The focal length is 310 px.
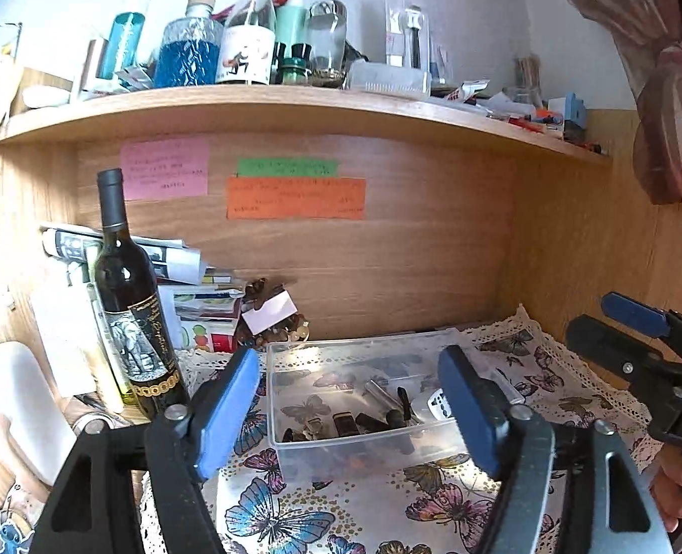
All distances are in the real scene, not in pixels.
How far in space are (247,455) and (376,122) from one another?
14.48 inches

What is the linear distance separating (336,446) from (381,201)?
0.36 meters

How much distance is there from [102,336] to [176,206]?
21.4cm

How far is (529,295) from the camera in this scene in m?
0.50

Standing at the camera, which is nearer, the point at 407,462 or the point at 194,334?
the point at 407,462

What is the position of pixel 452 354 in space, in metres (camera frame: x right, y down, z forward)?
(0.042, 0.029, 0.107)

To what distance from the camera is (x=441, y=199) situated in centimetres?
49.1

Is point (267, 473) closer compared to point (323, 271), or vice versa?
point (267, 473)

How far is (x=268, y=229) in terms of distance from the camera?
1.459 ft

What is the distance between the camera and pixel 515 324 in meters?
0.51

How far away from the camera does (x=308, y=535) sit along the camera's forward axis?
7.67 inches

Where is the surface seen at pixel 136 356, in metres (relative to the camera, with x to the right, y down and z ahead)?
(-0.211, 0.082, 0.259)

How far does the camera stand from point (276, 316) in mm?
414

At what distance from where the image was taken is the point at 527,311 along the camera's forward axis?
505 millimetres

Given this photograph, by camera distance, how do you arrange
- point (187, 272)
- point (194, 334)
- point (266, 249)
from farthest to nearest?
point (266, 249), point (194, 334), point (187, 272)

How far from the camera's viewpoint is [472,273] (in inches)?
21.95

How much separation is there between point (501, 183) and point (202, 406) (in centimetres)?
58.5

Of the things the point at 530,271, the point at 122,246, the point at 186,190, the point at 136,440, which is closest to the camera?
the point at 136,440

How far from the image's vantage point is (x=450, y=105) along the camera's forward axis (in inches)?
9.11

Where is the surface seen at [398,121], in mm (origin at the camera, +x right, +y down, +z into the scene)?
(54, -147, 263)

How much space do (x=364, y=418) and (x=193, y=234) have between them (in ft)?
1.13

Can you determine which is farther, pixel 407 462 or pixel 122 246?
pixel 407 462

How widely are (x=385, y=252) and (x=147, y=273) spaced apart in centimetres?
35.9
